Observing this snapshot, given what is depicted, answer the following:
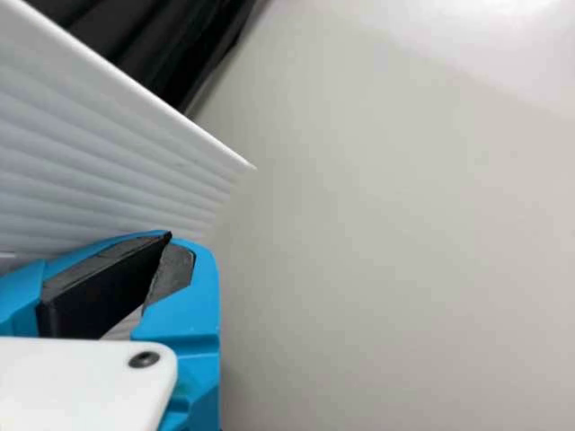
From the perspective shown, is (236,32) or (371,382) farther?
(236,32)

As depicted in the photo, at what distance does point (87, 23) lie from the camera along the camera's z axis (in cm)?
80.1

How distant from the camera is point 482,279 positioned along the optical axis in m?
0.740

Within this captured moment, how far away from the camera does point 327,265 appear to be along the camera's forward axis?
83.3 cm

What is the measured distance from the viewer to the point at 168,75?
100.2 centimetres

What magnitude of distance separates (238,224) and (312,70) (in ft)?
1.266

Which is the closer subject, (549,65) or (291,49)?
(549,65)

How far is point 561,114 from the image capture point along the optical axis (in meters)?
0.745

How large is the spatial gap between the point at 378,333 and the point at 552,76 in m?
0.584

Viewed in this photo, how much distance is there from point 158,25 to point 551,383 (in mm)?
1052

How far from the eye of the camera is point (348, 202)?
84.2 cm

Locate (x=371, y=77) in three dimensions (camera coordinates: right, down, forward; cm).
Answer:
(18.1, -29.5, 87.2)

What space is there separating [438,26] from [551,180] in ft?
1.255

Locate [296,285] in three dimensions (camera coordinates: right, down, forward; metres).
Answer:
(0.018, 0.149, 0.847)

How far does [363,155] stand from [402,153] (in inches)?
3.12

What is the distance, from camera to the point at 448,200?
0.780 metres

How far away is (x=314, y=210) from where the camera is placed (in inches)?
33.93

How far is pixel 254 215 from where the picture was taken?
90.4 centimetres

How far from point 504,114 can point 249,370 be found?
28.22 inches

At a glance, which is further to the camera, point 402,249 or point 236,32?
point 236,32

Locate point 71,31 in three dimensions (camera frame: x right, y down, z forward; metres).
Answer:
(-0.417, -0.354, 0.786)
